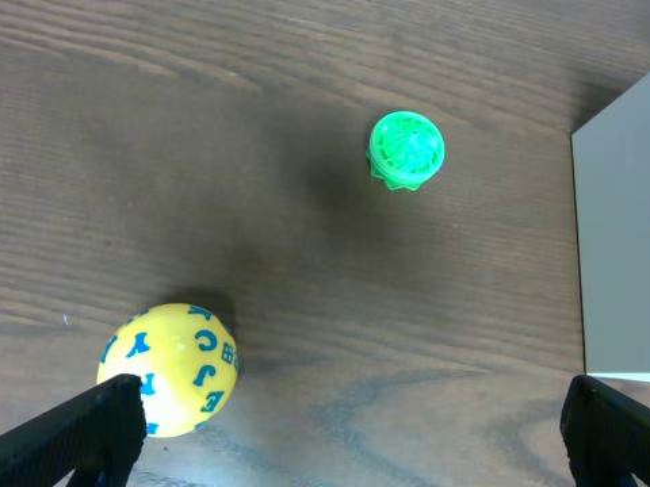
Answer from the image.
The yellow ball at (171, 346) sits 13 cm from the gripper's fingertips.
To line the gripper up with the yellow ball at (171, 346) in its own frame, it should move 8 cm to the left and 6 cm down.
